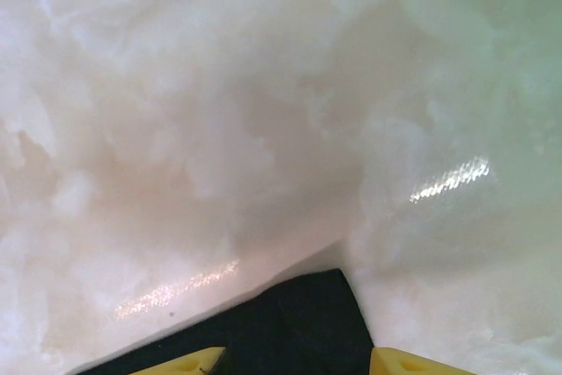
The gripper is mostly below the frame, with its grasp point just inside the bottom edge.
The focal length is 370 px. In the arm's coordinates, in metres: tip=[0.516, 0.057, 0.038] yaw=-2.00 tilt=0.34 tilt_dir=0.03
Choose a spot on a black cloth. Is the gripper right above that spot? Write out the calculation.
Black cloth: pixel (299, 343)
Spot straight below the gripper: (312, 324)
Offset right in the picture ≈ -0.004 m
Offset up in the picture ≈ -0.007 m
Picture right, in the arm's axes = (cos(yaw), sin(yaw)) = (cos(-2.00), sin(-2.00)) = (-0.416, -0.909)
Picture up, in the arm's axes = (-sin(yaw), cos(yaw)) = (0.909, -0.416)
Move = offset right × picture right + offset up × picture up = -0.004 × (-0.416, -0.909) + (-0.007) × (0.909, -0.416) = (-0.005, 0.007) m
Goal = tip + move = (0.516, 0.057) + (-0.005, 0.007) = (0.511, 0.064) m
Length of the move = √((-0.005)² + 0.007²) = 0.009 m
Lined up (within 0.02 m)? 0.009 < 0.02, so yes
